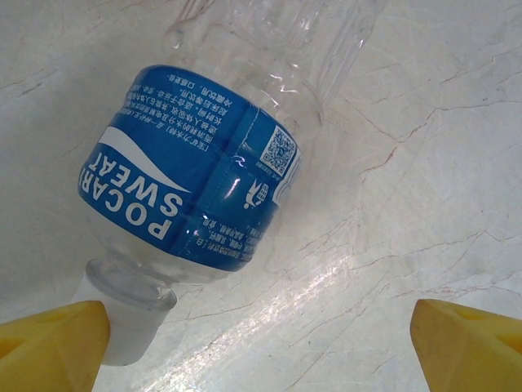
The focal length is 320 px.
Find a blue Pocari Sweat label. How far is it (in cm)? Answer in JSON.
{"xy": [191, 167], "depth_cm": 8.2}
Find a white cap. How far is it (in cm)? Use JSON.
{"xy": [134, 322], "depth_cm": 9.6}
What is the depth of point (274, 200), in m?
0.099
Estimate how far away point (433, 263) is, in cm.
19.1
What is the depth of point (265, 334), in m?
0.157
